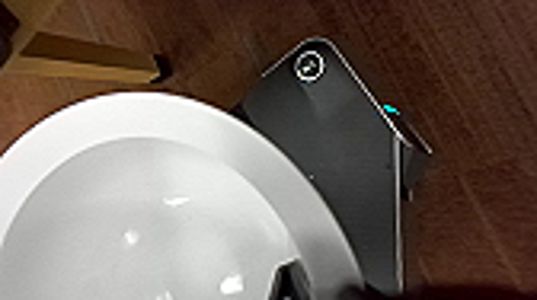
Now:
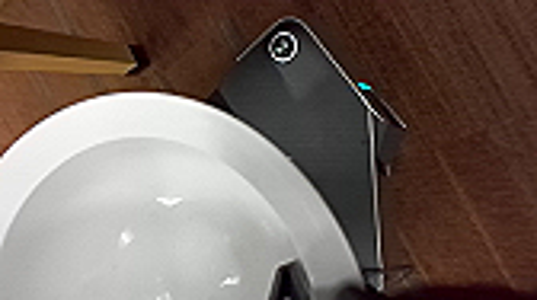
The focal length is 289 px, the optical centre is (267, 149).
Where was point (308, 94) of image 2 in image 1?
[333, 114]
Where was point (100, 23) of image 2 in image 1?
[128, 33]
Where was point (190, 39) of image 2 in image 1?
[214, 52]
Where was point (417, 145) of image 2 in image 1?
[440, 169]
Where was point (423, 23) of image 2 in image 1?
[452, 47]
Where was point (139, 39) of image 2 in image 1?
[163, 49]
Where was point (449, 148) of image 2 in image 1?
[474, 175]
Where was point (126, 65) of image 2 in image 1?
[149, 74]
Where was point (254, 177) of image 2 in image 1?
[300, 222]
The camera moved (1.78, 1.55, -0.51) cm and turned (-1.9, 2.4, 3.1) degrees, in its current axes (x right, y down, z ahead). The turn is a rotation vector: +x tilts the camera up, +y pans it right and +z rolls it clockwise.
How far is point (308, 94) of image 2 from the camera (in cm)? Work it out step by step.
In image 1: (333, 114)
Lens distortion: small
Corrected for the turn = (333, 114) rotated by (1.9, -2.4, -3.1) degrees = (318, 101)
Parallax in x = 318 - 308 = 10 px
Pixels from centre = 318 - 267 = 51 px
Depth = (focal length × move right - pixels from centre × move ahead) / parallax = (289 × 1.78 - 51 × (-0.51)) / 10 = (514.42 - (-26.01)) / 10 = 540.43 / 10 = 54.0 cm
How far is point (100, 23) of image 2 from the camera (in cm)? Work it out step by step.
In image 1: (128, 33)
Lens distortion: small
Corrected for the turn = (128, 33) rotated by (1.9, -2.4, -3.1) degrees = (104, 27)
Parallax in x = 104 - 100 = 4 px, too small to triangulate
Depth by eye ≈ 107.0 cm
